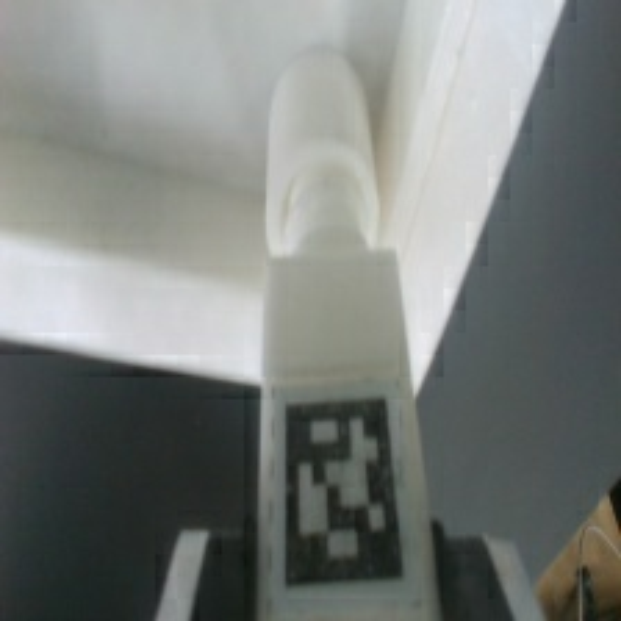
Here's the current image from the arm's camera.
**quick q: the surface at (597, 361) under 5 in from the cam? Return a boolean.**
false

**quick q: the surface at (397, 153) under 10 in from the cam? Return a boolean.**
true

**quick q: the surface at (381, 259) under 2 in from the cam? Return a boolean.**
false

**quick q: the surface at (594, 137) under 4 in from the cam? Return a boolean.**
false

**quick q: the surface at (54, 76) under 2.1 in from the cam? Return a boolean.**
false

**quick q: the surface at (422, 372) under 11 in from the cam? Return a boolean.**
true

